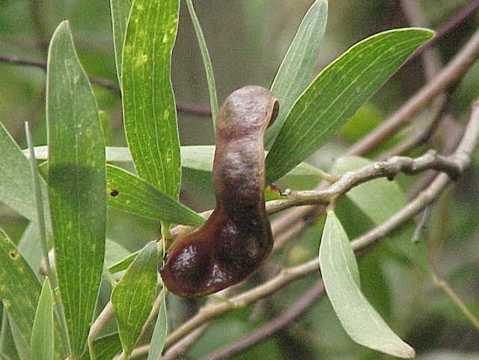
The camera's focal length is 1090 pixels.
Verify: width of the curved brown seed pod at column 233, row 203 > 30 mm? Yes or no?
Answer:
no
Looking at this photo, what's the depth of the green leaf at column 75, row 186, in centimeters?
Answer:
28.5 cm
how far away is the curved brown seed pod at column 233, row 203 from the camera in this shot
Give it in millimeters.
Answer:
283 mm
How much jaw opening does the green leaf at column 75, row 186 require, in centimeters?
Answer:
1.4 cm
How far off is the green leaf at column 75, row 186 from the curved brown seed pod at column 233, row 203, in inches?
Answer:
1.6 in
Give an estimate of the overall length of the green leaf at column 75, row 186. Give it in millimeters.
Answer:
86 mm
